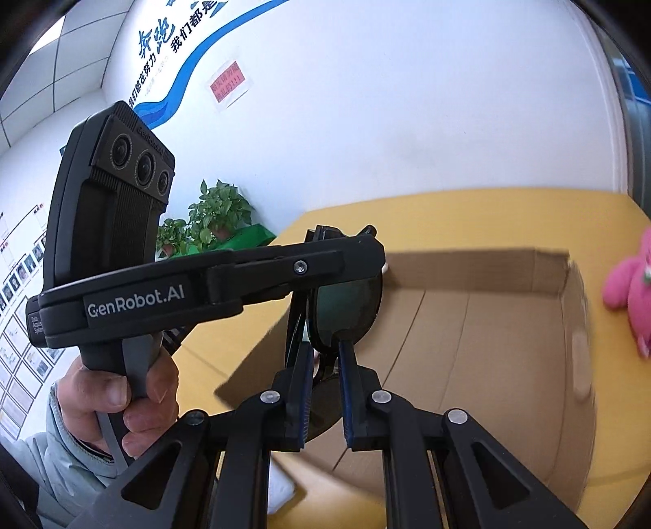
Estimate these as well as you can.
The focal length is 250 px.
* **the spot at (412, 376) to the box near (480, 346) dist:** 105 millimeters.
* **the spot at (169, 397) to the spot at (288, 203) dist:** 1148 millimeters.
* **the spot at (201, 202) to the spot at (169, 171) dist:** 1302 millimeters.
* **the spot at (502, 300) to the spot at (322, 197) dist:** 863 millimeters.
